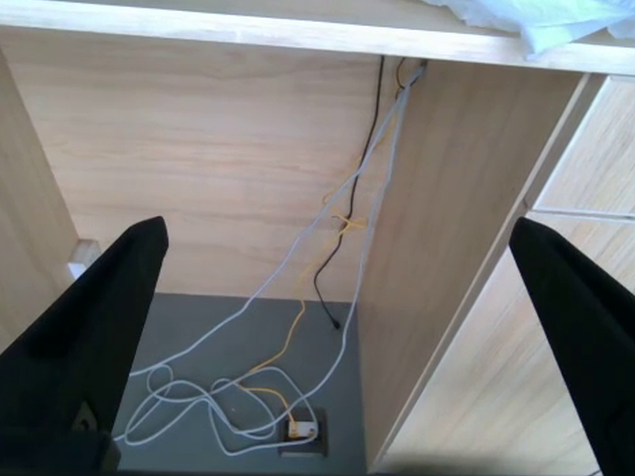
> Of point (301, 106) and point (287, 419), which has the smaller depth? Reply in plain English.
Should be point (301, 106).
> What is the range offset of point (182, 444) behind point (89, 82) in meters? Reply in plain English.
Approximately 0.188 m.
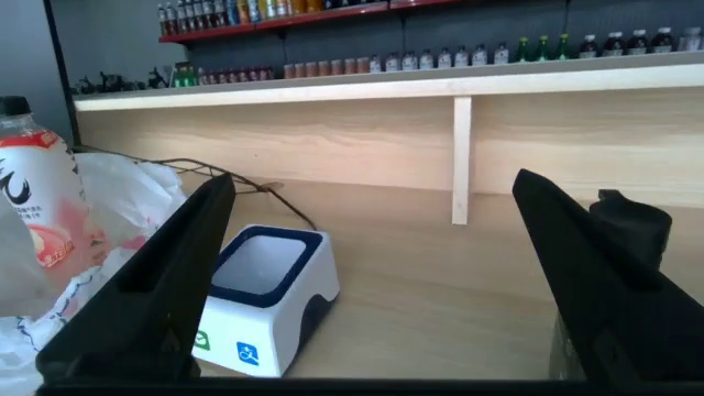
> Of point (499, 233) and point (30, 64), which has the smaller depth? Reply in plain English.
Should be point (499, 233).
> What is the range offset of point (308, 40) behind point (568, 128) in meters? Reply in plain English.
Approximately 1.619 m.
